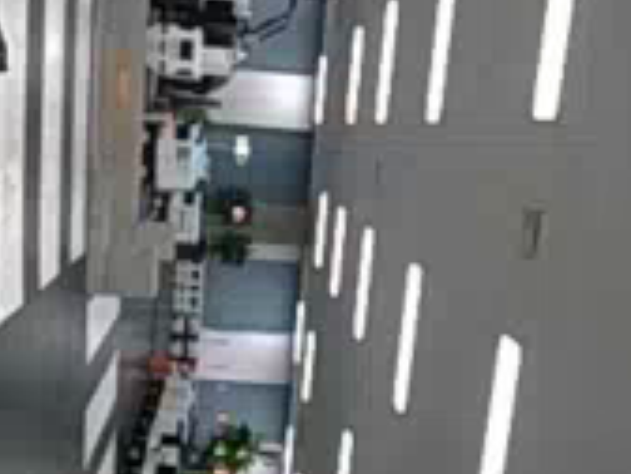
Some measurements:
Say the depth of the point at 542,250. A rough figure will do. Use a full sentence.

Seen from the camera, the point at 542,250 lies at a depth of 4.14 m.

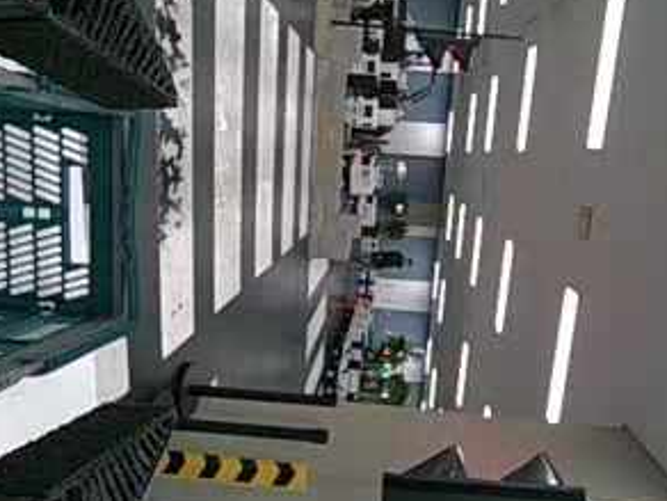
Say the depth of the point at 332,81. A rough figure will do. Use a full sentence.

Seen from the camera, the point at 332,81 lies at a depth of 7.06 m.

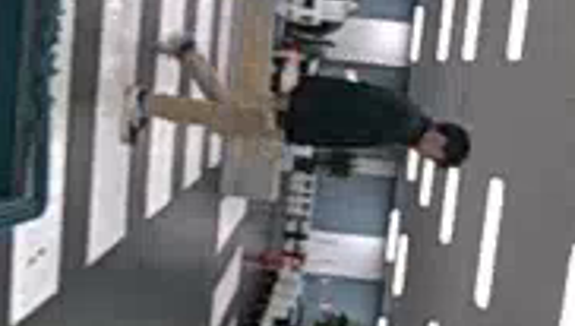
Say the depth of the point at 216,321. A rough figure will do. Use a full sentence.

Seen from the camera, the point at 216,321 lies at a depth of 7.42 m.

